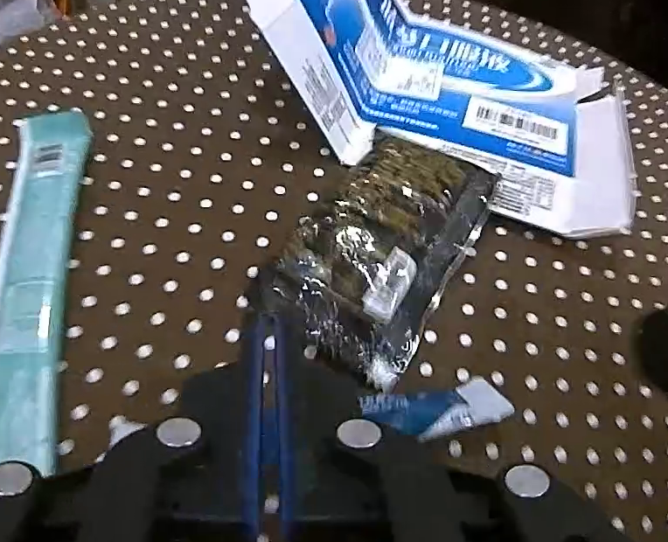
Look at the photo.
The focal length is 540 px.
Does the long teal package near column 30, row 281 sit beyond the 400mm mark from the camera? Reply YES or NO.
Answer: NO
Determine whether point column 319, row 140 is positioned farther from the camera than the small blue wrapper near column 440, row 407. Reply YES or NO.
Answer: YES
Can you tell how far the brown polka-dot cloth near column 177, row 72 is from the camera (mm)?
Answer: 220mm
